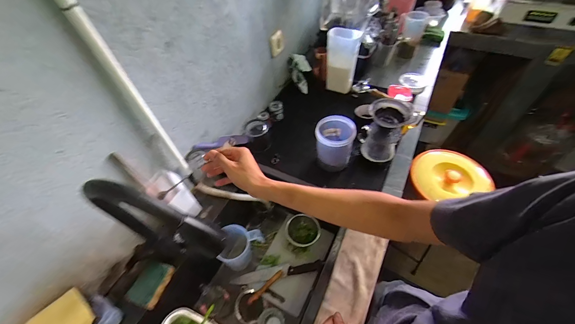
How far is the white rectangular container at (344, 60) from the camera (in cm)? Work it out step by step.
Edges: (346, 28), (332, 91)
Real size ≈ 26.7 cm
Apparent size = √((346 − 332)² + (91 − 28)²) = 65 px
Focal length ≈ 240 px
Distance from the camera = focal length × real size / apparent size = 240 × 26.7 / 65 = 98.6 cm
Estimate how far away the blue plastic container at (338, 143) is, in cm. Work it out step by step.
Edges: (335, 115), (335, 171)
Real size ≈ 18.5 cm
Apparent size = 171 − 115 = 56 px
Distance from the camera = focal length × real size / apparent size = 240 × 18.5 / 56 = 79.3 cm
